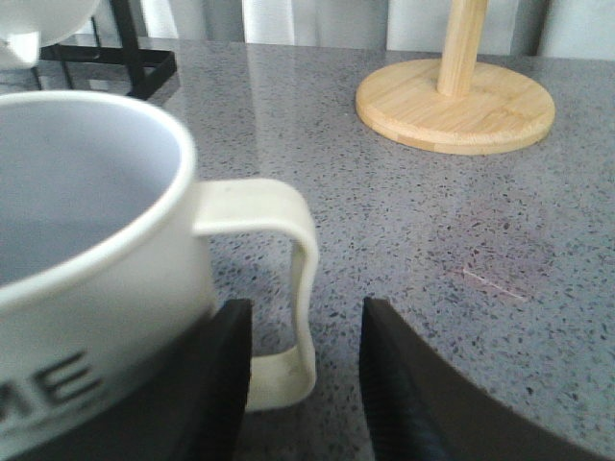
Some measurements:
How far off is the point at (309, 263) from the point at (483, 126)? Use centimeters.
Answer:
It comes to 22 cm.
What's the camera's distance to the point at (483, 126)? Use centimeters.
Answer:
Somewhere near 29 cm.
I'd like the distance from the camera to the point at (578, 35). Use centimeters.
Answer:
Roughly 40 cm.
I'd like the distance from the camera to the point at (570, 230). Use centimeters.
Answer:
I'd estimate 23 cm.
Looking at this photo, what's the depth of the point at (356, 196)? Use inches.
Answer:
The depth is 10 in.
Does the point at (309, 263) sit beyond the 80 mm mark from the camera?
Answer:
yes
